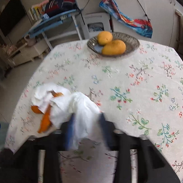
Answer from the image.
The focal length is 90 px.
Who's farther from the camera here, the surface at (x=55, y=106) or the surface at (x=88, y=89)? surface at (x=88, y=89)
Looking at this photo, is the surface at (x=60, y=134) or the crumpled tissue at (x=82, y=107) farther from where the picture was taken? crumpled tissue at (x=82, y=107)
I need to know which is nearer the camera, the surface at (x=26, y=72) or the surface at (x=156, y=117). surface at (x=156, y=117)
In terms of distance from the camera, does the surface at (x=126, y=93) exceed the surface at (x=98, y=63)? Reply YES or NO. NO
How far apart, point to point, are the surface at (x=126, y=93) and the crumpled tissue at (x=82, y=107), in millimeters? 84
